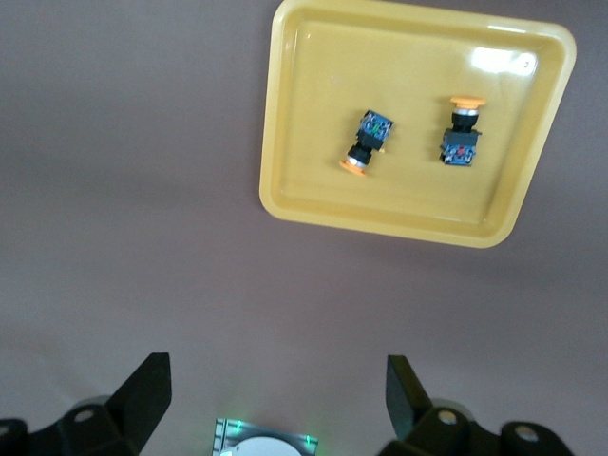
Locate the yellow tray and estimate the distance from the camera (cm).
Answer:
[304,199], 50.9 cm

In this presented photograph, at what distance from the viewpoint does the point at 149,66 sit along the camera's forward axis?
459mm

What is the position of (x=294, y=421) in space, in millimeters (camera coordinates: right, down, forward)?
(-21, 354, 674)

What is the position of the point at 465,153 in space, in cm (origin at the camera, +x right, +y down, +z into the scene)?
(19.2, -9.2, 44.1)

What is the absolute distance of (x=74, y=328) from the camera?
633 millimetres

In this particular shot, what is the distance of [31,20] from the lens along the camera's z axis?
1.478ft

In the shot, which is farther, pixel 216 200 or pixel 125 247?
pixel 125 247

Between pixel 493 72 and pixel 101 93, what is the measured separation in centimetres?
49.2

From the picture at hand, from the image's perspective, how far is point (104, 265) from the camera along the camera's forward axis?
57.8 cm

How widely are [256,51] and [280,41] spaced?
43mm

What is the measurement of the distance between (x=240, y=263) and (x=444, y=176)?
314 millimetres

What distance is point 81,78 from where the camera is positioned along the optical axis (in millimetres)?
472

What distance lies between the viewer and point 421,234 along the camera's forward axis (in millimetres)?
494

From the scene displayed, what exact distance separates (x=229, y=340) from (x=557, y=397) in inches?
21.77

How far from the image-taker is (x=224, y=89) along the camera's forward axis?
1.519 ft

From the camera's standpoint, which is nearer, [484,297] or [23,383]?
[484,297]

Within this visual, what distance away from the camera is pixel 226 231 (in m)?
0.538

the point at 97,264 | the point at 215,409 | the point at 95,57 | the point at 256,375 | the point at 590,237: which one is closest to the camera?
the point at 95,57
